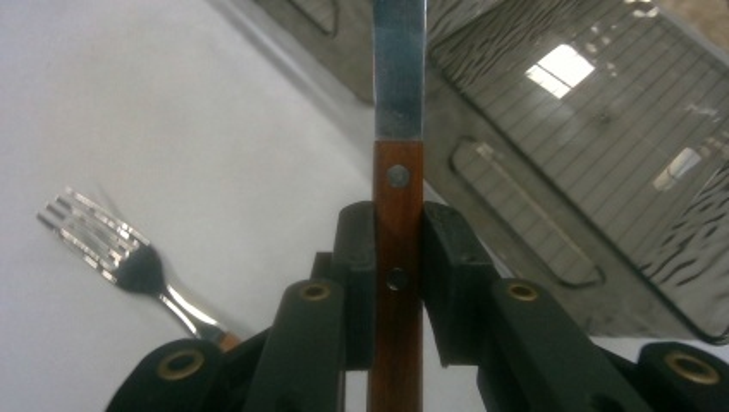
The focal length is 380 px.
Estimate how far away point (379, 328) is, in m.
0.087
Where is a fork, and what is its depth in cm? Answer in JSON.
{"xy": [105, 241], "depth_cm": 18.9}
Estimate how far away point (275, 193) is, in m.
0.209
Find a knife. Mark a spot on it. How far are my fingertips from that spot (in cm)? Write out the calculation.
Where the fingertips would meet: at (393, 227), depth ≈ 11.2 cm
Knife: at (396, 373), depth ≈ 8.6 cm
Forward = object depth − fingertip depth = 8.6 − 11.2 = -2.6 cm
Right of the fingertips ≈ -0.1 cm
Down from the fingertips ≈ 3.2 cm
Total distance = √(forward² + right² + down²) = √((-2.6)² + (-0.1)² + 3.2²) = 4.1 cm
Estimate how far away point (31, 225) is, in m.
0.189
